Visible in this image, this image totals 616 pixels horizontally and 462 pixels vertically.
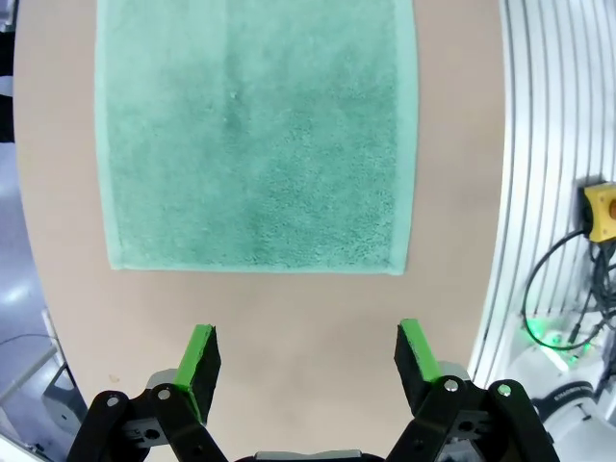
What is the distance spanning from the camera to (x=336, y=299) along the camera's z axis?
36.2 cm

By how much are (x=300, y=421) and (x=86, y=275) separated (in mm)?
344

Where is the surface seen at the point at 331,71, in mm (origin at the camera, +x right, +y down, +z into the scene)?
(23, -150, 294)

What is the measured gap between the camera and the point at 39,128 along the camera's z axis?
1.113 ft

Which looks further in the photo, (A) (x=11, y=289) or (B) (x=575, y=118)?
(A) (x=11, y=289)

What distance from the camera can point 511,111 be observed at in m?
0.401

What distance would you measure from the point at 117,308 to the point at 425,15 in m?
0.483

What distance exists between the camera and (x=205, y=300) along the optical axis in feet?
1.247

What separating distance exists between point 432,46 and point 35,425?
3.372m

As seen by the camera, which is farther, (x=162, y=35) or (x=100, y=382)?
(x=100, y=382)

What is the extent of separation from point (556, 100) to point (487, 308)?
33.8 centimetres

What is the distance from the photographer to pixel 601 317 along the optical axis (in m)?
0.449

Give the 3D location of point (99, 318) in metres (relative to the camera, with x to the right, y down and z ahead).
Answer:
(-0.283, 0.111, 0.412)

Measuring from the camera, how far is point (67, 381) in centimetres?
136.7

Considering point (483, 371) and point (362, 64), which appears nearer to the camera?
point (362, 64)

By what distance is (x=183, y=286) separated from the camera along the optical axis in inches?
14.87

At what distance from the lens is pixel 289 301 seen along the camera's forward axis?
0.369 meters

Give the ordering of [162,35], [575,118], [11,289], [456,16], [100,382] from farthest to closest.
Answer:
[11,289] → [100,382] → [575,118] → [162,35] → [456,16]

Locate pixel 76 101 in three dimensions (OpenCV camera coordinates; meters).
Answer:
(-0.269, -0.158, 0.325)

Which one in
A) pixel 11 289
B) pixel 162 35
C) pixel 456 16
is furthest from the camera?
pixel 11 289

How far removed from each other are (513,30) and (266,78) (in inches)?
14.12

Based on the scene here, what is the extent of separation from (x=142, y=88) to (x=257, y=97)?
5.01 inches

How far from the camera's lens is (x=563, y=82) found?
0.374 m
